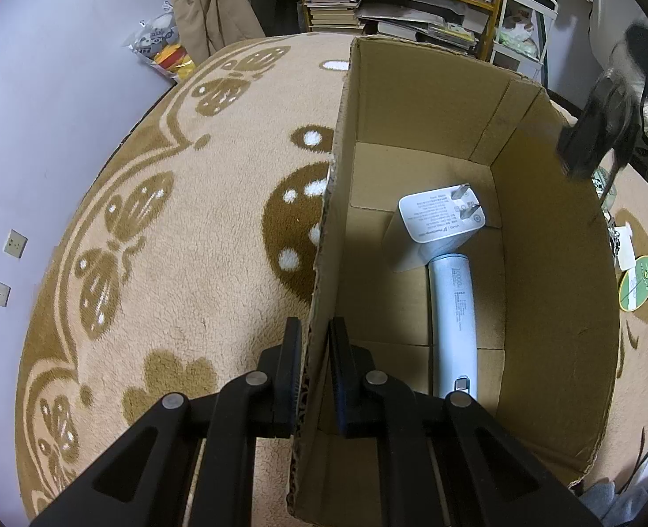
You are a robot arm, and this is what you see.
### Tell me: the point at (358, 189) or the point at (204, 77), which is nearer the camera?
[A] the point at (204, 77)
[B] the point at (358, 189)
B

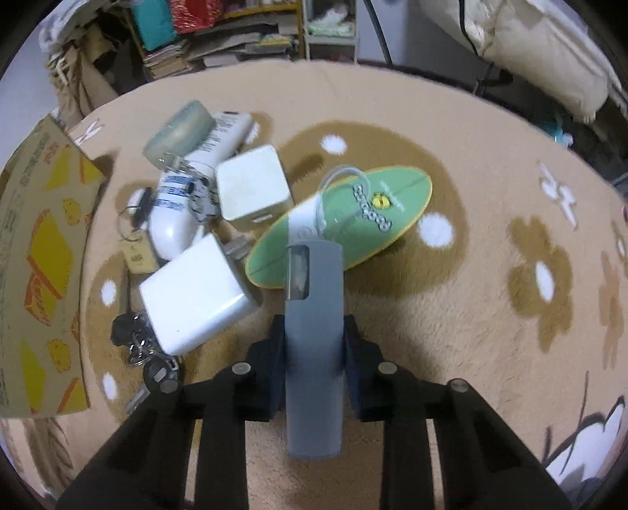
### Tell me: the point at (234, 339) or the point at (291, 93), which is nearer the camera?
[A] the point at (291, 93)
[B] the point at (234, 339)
B

